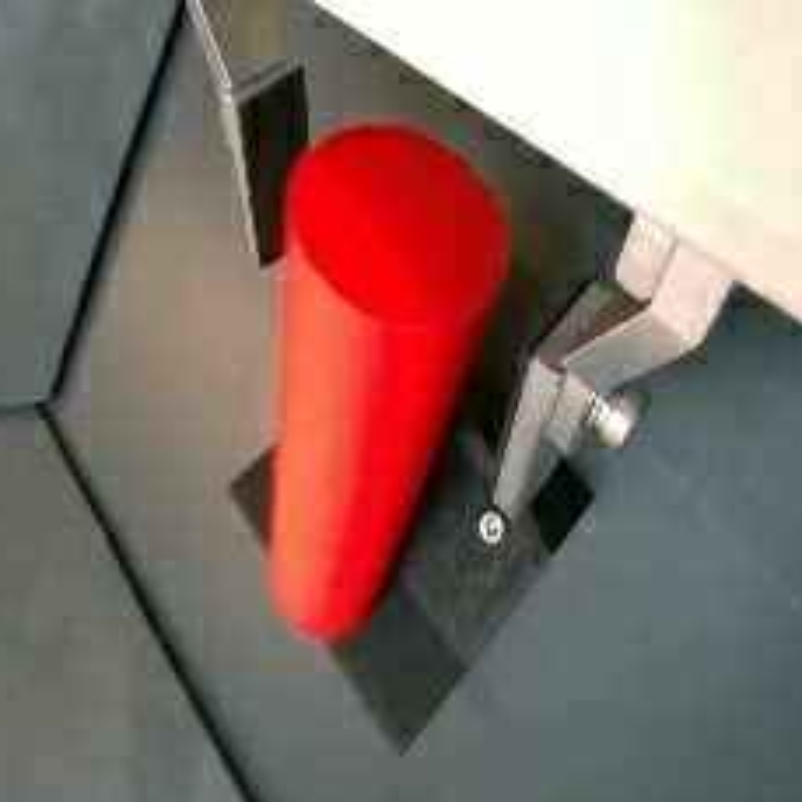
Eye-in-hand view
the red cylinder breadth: 2 inches
